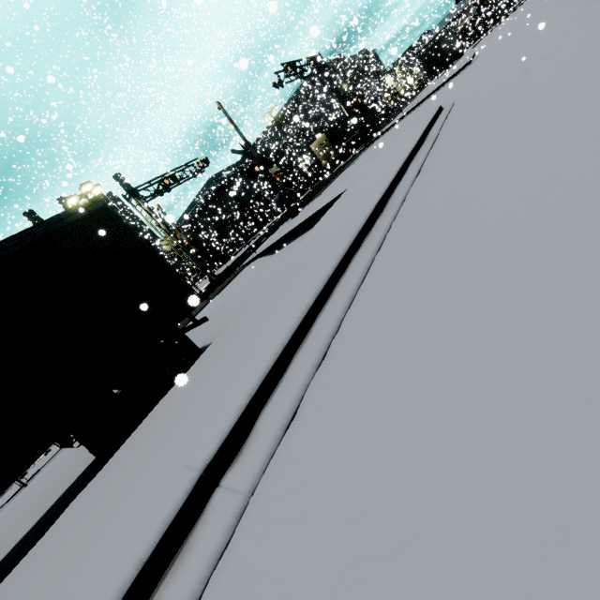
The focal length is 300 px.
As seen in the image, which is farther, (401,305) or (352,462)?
(401,305)

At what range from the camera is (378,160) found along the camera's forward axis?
36.4ft

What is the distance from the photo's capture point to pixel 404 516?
134 cm

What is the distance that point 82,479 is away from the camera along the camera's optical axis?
6.30 m

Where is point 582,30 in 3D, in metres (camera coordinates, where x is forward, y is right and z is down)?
(6.46, 6.08, -5.80)

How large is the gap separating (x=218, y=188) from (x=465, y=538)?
49.2 m

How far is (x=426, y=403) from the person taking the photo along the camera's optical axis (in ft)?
5.69

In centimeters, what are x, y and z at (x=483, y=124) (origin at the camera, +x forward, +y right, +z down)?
(593, 362, -347)

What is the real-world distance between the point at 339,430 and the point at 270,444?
0.62m

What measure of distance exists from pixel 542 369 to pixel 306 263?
4.34m

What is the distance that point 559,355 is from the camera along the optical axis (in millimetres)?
1438

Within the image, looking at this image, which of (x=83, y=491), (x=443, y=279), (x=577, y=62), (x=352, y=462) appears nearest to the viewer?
(x=352, y=462)

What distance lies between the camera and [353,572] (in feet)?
4.27

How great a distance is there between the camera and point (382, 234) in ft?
14.7

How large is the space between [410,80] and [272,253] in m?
8.61

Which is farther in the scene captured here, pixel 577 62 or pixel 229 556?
pixel 577 62

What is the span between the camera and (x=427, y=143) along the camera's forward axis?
8047mm

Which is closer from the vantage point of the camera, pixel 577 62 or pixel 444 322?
pixel 444 322

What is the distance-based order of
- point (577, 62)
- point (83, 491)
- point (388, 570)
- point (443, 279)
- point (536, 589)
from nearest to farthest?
point (536, 589) → point (388, 570) → point (443, 279) → point (83, 491) → point (577, 62)

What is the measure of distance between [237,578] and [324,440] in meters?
0.88

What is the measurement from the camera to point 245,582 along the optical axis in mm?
1624

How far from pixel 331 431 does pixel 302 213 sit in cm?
1531

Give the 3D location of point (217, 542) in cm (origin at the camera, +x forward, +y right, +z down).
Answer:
(188, -52, 152)
